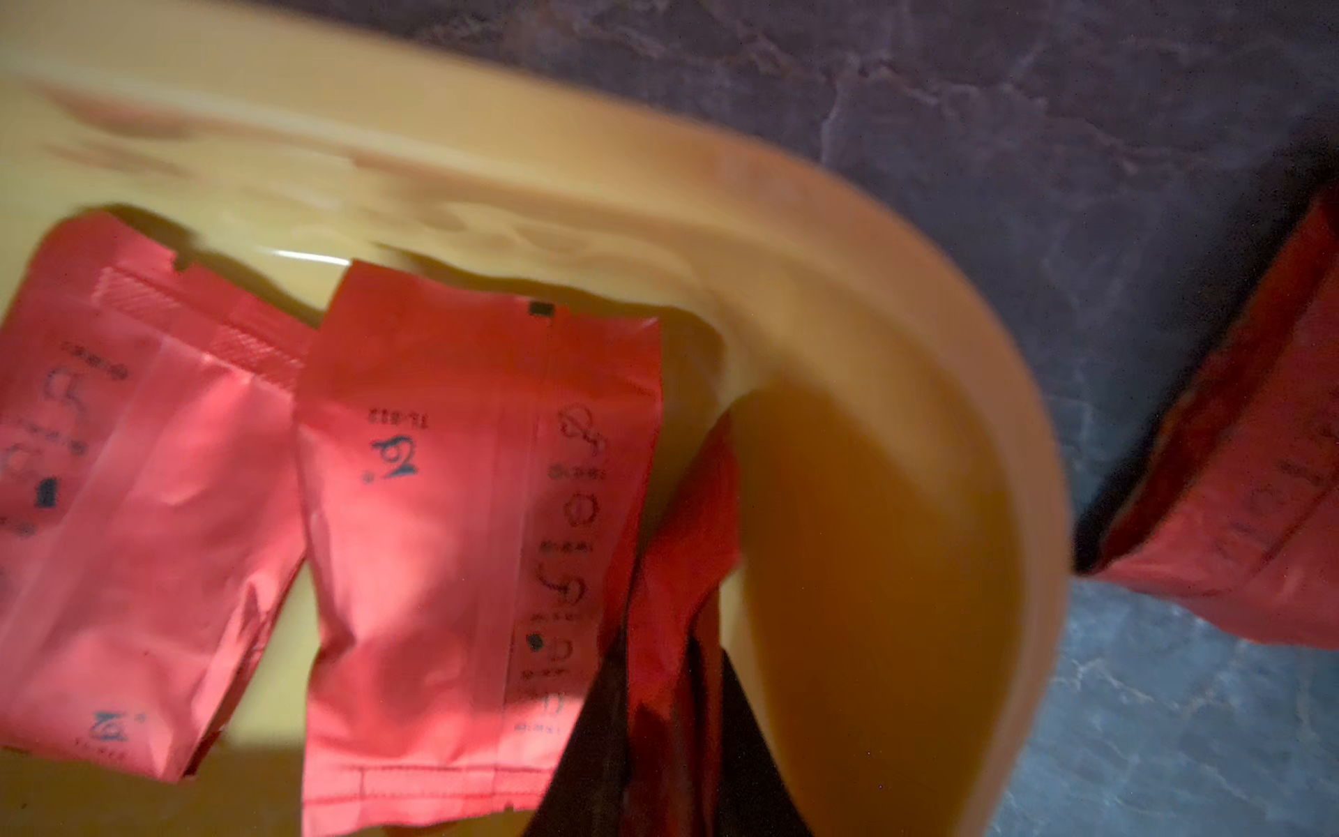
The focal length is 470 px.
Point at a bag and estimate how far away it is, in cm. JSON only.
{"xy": [150, 515], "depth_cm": 9.1}
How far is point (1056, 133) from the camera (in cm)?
9.5
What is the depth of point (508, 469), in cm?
8.5
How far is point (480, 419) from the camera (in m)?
0.082
